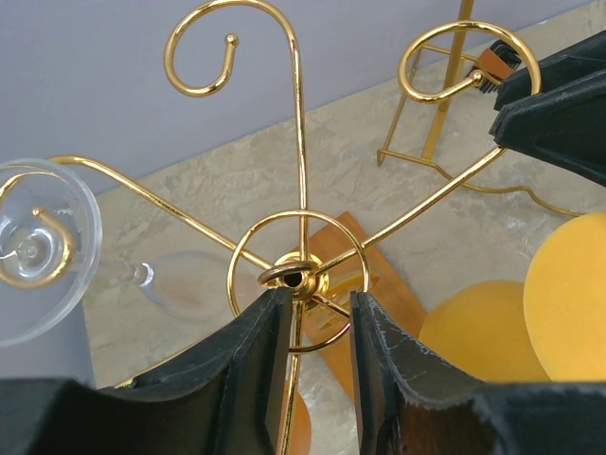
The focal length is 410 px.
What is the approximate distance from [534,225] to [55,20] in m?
0.512

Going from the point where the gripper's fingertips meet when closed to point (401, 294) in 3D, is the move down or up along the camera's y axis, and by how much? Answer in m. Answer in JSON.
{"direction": "down", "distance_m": 0.049}

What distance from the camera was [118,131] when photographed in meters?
0.491

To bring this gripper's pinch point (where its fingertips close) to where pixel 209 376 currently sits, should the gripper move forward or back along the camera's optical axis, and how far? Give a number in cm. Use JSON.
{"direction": "back", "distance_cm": 7.7}

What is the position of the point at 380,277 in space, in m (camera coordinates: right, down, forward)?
(0.087, 0.056, 0.452)

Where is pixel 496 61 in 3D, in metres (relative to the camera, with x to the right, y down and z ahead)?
(0.252, -0.216, 0.508)

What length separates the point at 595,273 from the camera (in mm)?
132

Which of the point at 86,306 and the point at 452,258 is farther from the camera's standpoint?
the point at 86,306

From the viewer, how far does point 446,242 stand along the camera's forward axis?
1.538 ft

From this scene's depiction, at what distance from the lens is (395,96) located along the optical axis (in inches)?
21.00

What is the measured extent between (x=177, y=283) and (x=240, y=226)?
0.339ft

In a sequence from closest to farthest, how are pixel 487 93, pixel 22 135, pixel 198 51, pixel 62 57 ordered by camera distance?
pixel 62 57, pixel 198 51, pixel 22 135, pixel 487 93

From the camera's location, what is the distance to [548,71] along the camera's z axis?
146mm

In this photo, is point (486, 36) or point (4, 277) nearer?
point (4, 277)

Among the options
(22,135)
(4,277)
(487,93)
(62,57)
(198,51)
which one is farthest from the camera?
(487,93)

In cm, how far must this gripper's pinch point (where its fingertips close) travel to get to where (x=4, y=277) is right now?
12.3

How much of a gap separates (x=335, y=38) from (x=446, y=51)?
15.5 cm

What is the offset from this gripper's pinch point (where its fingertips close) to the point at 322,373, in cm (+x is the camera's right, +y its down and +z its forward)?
(1.7, 14.0, 31.0)

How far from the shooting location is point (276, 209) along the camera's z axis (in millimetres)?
524

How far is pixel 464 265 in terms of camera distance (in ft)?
1.499

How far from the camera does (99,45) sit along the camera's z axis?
1.272 feet

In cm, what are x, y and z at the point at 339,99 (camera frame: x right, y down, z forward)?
(5.1, -17.3, 55.0)

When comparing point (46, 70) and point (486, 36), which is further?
point (486, 36)

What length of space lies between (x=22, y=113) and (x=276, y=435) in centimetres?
44.5

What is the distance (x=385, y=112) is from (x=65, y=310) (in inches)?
18.14

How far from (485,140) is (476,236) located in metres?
0.125

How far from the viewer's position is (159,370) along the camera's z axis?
80 millimetres
